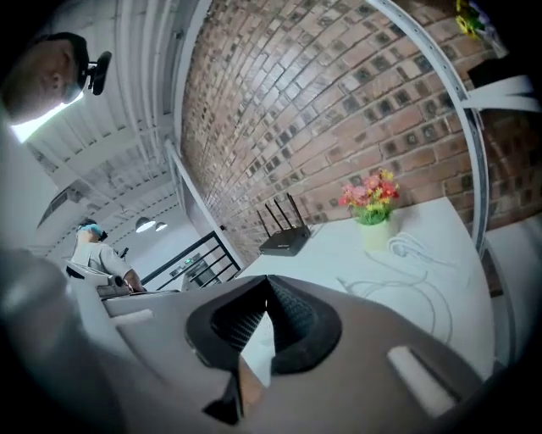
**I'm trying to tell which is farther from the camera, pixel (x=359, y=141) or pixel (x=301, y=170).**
pixel (x=301, y=170)

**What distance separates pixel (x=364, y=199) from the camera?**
24.7 centimeters

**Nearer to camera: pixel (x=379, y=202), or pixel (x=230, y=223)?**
pixel (x=379, y=202)

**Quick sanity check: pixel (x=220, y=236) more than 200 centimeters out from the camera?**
no

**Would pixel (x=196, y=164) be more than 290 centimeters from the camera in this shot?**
no

